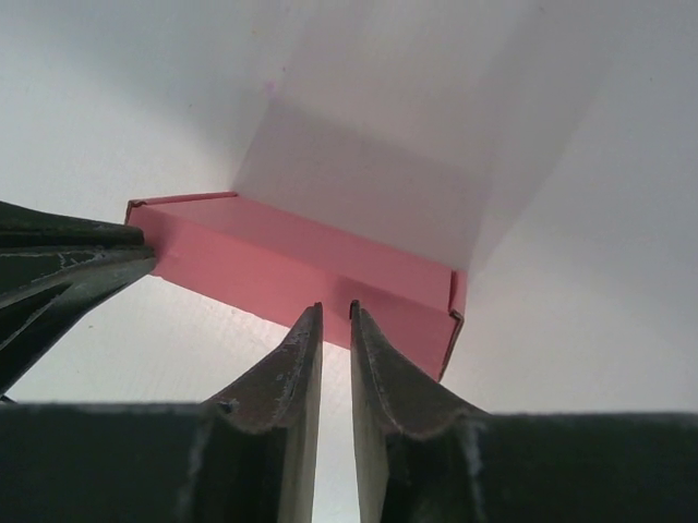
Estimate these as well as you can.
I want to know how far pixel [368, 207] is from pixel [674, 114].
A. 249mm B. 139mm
B. 139mm
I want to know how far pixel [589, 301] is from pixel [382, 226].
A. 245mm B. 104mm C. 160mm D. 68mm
B. 104mm
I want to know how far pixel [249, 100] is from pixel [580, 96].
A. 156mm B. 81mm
A. 156mm
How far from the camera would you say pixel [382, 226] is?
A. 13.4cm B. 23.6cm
B. 23.6cm
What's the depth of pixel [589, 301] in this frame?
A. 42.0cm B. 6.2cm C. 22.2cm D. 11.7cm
C. 22.2cm
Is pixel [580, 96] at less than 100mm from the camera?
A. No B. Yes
A. No
